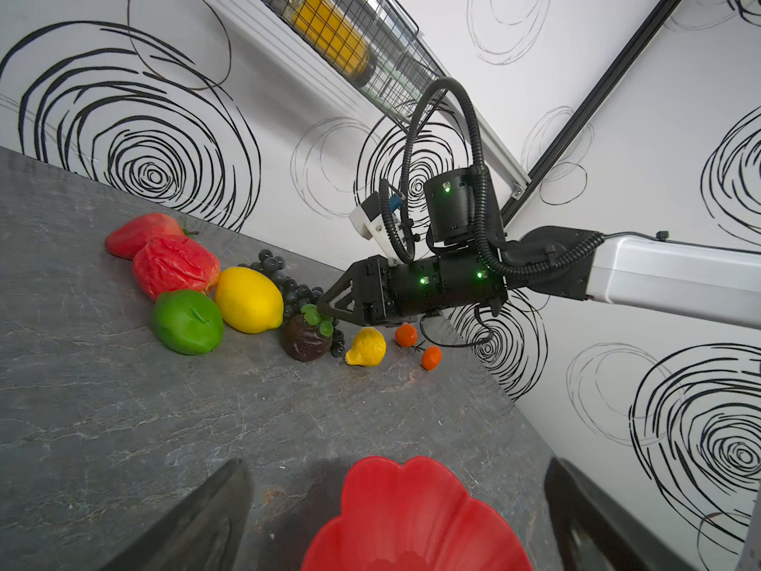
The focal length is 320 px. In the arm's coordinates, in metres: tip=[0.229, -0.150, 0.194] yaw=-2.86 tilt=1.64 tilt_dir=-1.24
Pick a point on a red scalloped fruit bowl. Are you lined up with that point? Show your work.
Red scalloped fruit bowl: pixel (410, 522)
Spot straight below the gripper: below the image
Gap right in the image ≈ 0.142 m
Gap up in the image ≈ 0.139 m
Image right, in the arm's axes = (cos(yaw), sin(yaw)) = (cos(-2.86), sin(-2.86)) = (-0.961, -0.278)
Image up, in the arm's axes = (-sin(yaw), cos(yaw)) = (0.278, -0.961)
Move = gap right × image right + gap up × image up = 0.142 × (-0.961, -0.278) + 0.139 × (0.278, -0.961) = (-0.098, -0.173) m
Target = tip + move = (0.229, -0.150) + (-0.098, -0.173) = (0.131, -0.323) m
Length of the move = √((-0.098)² + (-0.173)²) = 0.199 m
Lined up (within 0.02 m)? 0.199 ≥ 0.02, so no
